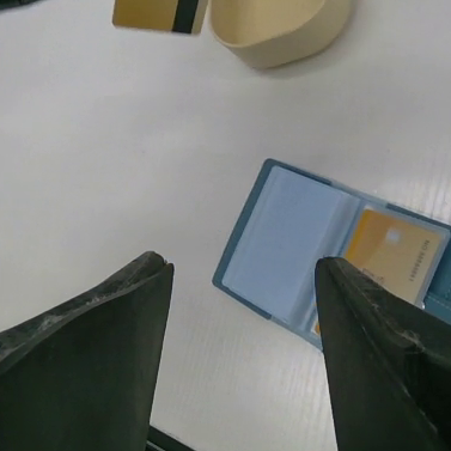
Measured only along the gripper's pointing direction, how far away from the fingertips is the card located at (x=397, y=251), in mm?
About 76 millimeters.
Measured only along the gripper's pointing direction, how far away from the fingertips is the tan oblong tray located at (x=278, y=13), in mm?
About 274 millimeters.
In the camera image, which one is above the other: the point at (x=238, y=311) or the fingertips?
The fingertips appear above the point at (x=238, y=311) in the camera image.
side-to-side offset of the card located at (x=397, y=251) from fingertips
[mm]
Roughly 87 millimeters to the right.
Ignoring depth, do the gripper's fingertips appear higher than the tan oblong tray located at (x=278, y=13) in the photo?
No.
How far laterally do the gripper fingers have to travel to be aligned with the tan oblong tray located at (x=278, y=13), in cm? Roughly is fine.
About 2 centimeters to the right.
